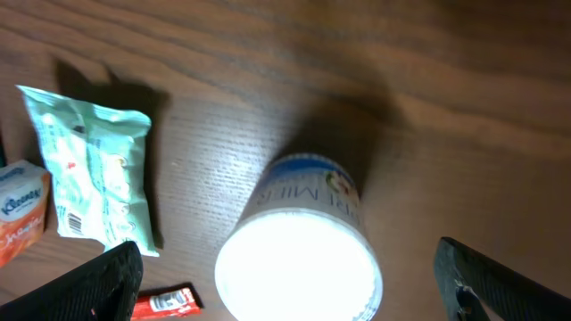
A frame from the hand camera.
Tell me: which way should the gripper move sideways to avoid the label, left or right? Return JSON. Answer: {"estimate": "left"}
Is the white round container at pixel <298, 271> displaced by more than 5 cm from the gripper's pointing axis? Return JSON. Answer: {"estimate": false}
